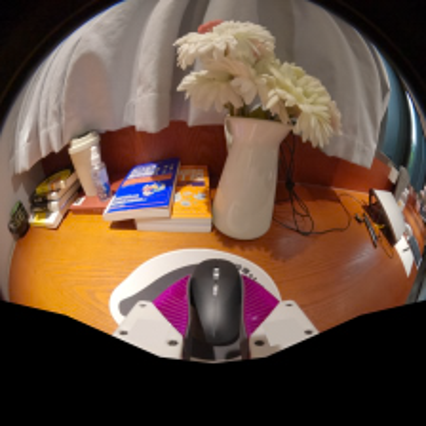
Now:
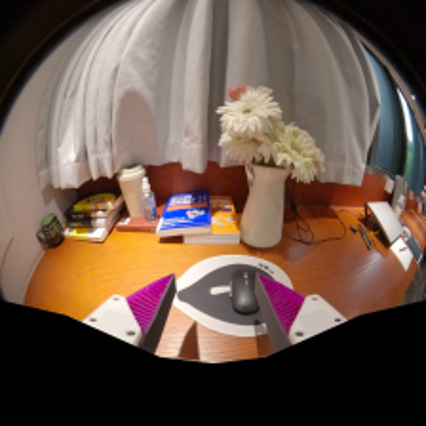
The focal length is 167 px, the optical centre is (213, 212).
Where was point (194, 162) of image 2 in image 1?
[146, 118]
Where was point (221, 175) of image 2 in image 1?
[194, 140]
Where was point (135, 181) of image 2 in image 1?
[84, 152]
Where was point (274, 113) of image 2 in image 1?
[262, 37]
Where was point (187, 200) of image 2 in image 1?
[149, 172]
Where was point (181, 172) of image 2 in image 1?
[143, 136]
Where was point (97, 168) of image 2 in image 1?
[47, 143]
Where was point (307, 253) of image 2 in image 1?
[304, 249]
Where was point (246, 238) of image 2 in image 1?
[220, 224]
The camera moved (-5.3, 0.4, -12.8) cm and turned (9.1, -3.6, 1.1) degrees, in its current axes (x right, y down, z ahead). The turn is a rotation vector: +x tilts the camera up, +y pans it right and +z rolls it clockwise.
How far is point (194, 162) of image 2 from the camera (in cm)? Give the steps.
Same point in image 1: (146, 118)
Lens distortion: too large to triangulate
Estimated depth ≈ 37.9 cm
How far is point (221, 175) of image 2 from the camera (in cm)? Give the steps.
Same point in image 1: (194, 140)
Lens distortion: too large to triangulate
Estimated depth ≈ 57.3 cm
